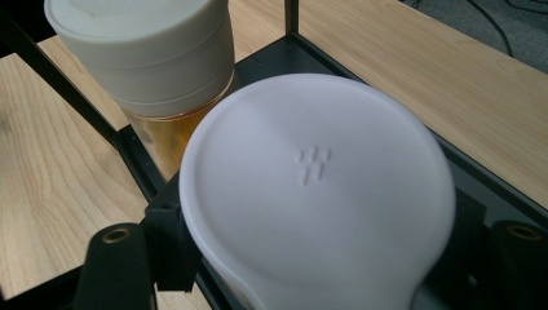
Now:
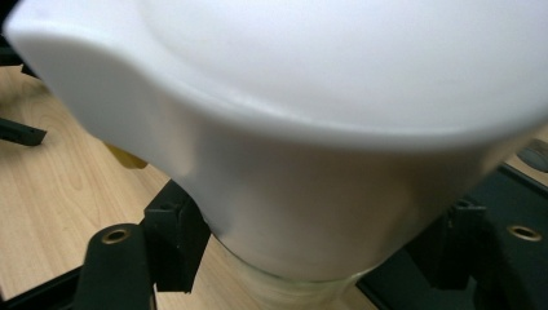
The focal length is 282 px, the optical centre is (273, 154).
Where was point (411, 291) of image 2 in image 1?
out of view
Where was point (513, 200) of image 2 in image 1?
out of view
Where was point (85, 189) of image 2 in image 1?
out of view
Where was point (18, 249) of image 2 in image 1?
out of view
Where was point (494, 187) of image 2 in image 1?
out of view
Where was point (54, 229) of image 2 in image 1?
out of view
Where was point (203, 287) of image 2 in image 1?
out of view
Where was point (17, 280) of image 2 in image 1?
out of view
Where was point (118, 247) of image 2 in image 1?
on the gripper
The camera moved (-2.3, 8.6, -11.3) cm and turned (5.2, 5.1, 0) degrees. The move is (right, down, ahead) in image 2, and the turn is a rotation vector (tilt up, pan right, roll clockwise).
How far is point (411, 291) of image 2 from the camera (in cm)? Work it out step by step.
Same point in image 1: out of view, so can't triangulate
Depth by eye: about 20.6 cm
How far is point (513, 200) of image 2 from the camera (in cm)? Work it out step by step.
Same point in image 1: out of view, so can't triangulate
Depth by eye: about 25.4 cm
